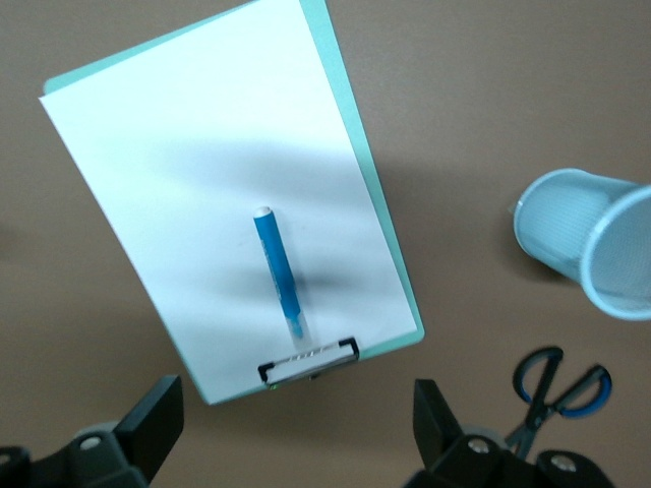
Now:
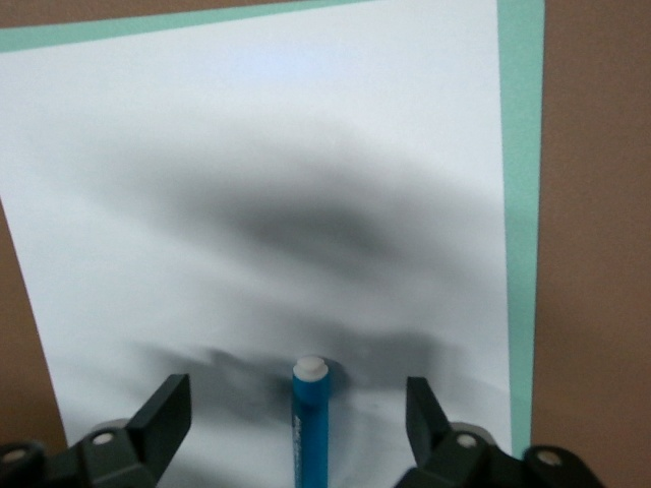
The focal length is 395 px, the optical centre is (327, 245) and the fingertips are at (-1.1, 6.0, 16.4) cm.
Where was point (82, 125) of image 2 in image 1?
[102, 124]
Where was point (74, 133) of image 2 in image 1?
[100, 129]
